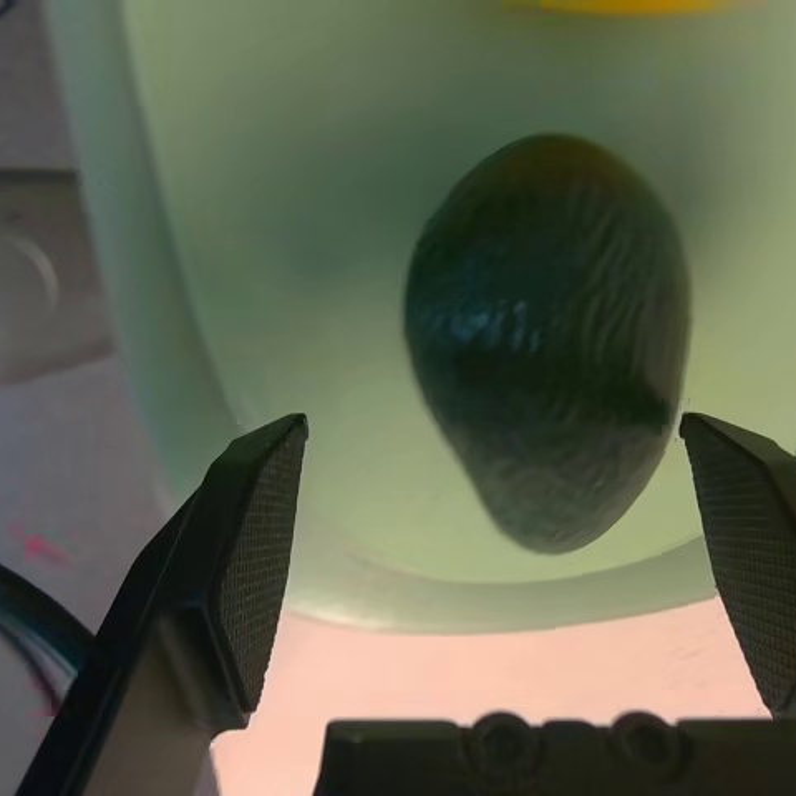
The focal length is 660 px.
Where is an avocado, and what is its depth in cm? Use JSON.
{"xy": [551, 340], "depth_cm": 11.7}
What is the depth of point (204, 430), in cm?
17.0
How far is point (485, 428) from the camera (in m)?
0.130
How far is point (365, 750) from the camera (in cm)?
6.0
